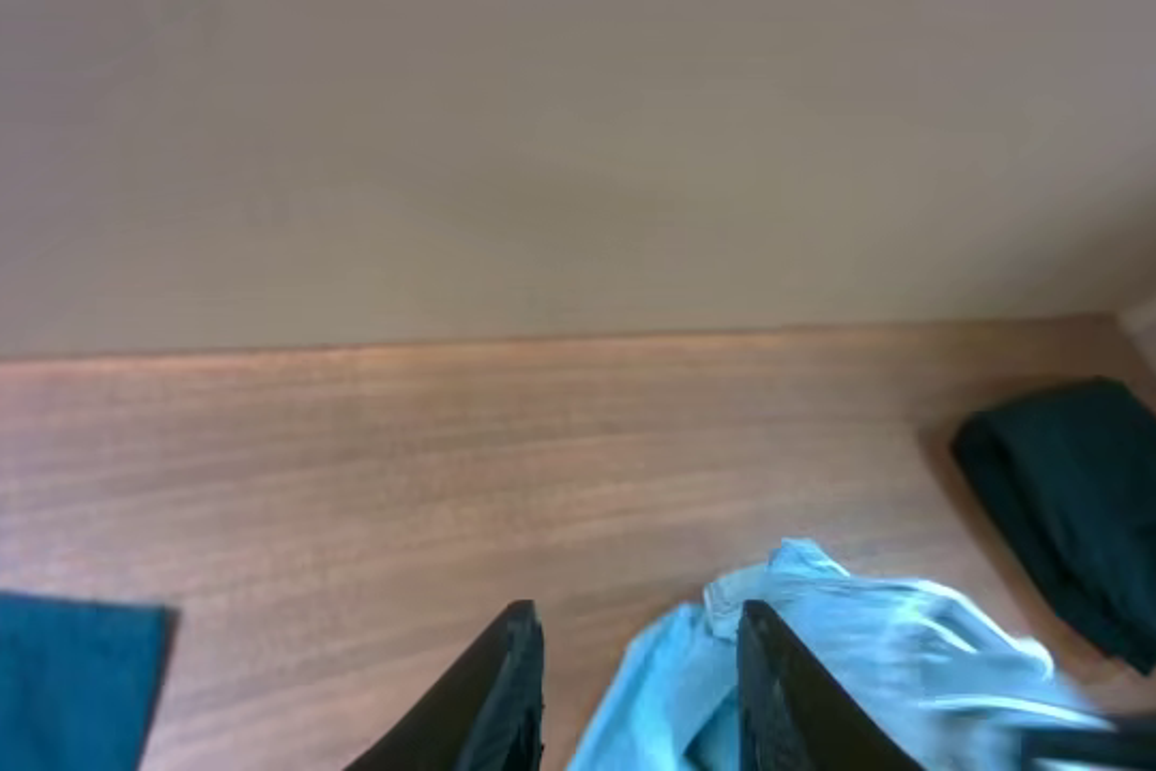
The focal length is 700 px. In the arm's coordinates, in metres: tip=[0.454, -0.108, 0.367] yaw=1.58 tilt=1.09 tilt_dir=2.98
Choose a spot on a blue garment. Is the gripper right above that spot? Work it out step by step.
Blue garment: pixel (61, 660)
Spot straight below the gripper: below the picture
Gap right in the picture ~ -0.205 m
Gap up in the picture ~ 0.061 m
Picture right, in the arm's axes = (cos(yaw), sin(yaw)) = (cos(1.58), sin(1.58)) = (-0.009, 1.000)
Picture up, in the arm's axes = (-sin(yaw), cos(yaw)) = (-1.000, -0.009)
Move = gap right * picture right + gap up * picture up = -0.205 * (-0.009, 1.000) + 0.061 * (-1.000, -0.009) = (-0.059, -0.206) m
Target = tip + move = (0.454, -0.108) + (-0.059, -0.206) = (0.395, -0.314) m
Distance to move = sqrt((-0.059)**2 + (-0.206)**2) = 0.214 m
Lined up (within 0.02 m)? 0.214 >= 0.02, so no
